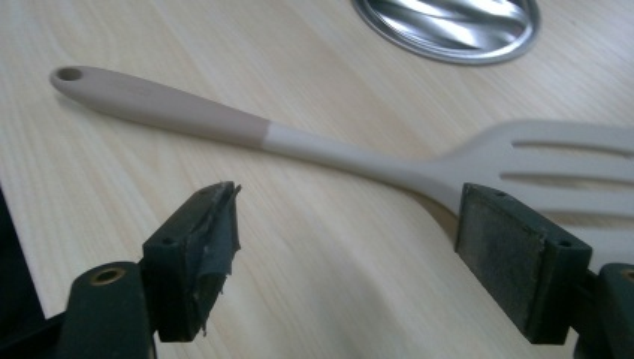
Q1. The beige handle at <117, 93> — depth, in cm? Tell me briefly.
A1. Somewhere near 16.6 centimetres.

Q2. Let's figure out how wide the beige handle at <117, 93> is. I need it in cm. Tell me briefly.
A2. It's about 2.2 centimetres across.

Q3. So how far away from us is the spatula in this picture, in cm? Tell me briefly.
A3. That's 17.3 centimetres.

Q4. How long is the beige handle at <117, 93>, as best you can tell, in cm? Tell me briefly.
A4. I make the beige handle at <117, 93> about 11.5 centimetres.

